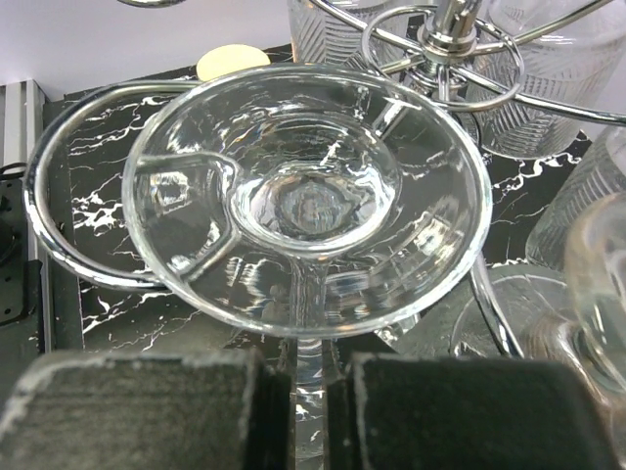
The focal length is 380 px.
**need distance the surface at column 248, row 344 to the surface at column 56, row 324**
0.437 m.

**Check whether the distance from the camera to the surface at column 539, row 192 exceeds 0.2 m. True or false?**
True.

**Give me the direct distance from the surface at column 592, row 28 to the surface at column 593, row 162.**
0.061 m.

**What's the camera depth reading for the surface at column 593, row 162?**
0.156 m.

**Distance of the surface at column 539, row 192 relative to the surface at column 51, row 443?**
0.572 m.

